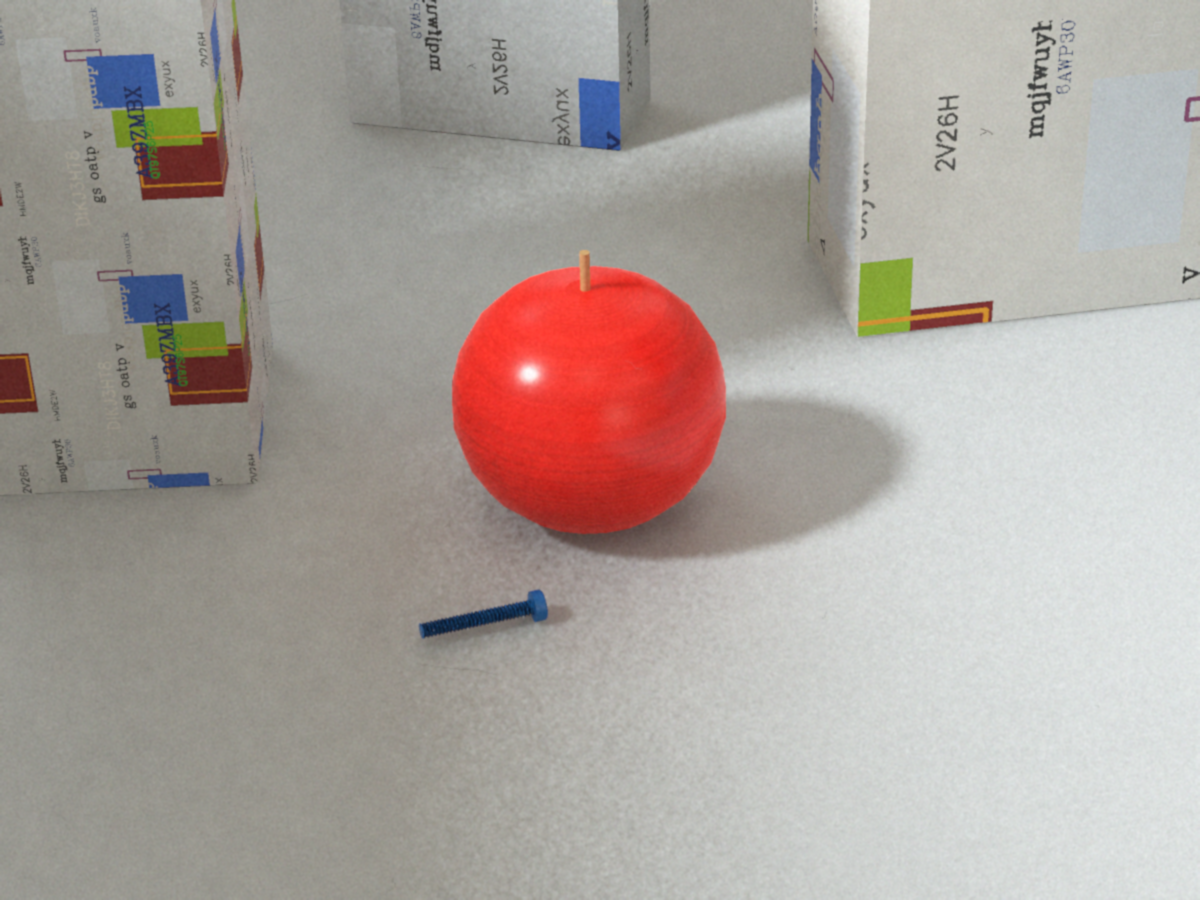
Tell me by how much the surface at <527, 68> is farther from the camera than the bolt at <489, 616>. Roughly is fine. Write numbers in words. two hundred four millimetres
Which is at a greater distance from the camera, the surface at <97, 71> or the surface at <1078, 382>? the surface at <1078, 382>
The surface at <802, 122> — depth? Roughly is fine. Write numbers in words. eight hundred thirty-six millimetres
